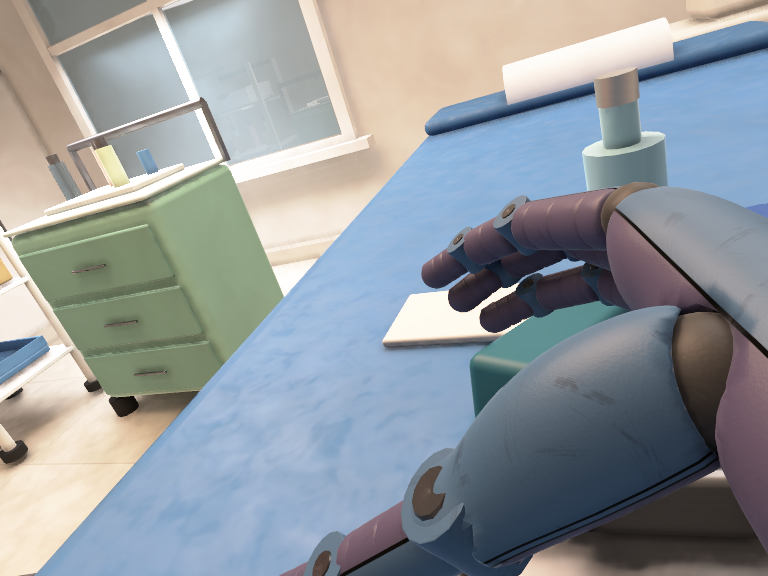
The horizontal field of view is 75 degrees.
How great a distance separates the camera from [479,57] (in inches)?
98.20

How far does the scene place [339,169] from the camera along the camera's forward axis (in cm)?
297.6

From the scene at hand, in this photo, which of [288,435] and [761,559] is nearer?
[761,559]

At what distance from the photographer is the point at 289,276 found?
3.062 m

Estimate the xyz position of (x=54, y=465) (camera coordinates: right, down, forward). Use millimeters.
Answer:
(-1255, 676, 1914)

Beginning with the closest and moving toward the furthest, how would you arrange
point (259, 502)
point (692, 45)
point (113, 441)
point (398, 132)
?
point (259, 502) → point (692, 45) → point (113, 441) → point (398, 132)

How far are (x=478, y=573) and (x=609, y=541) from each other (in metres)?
0.175

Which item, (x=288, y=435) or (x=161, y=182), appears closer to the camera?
(x=288, y=435)

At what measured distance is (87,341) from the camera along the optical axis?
1908mm

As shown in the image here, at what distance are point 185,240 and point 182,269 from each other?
97 mm

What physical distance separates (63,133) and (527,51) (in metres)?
3.015

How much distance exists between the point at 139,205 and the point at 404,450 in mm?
1472

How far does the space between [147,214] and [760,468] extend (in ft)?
5.611

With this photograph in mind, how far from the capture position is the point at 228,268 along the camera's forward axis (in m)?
1.835

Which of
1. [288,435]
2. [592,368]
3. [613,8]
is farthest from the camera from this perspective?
[613,8]

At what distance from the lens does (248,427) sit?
46.5 cm

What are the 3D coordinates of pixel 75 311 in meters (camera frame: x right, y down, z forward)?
(-1.132, 0.086, 1.845)

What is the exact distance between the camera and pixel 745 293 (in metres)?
0.076

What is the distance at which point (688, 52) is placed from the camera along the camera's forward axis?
1.333m

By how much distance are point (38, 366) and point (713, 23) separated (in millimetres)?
2852

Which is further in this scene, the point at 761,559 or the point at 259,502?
the point at 259,502

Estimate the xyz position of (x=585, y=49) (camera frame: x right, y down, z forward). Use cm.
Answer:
(56.8, -67.2, 141.7)

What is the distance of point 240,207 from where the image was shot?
195.2 cm
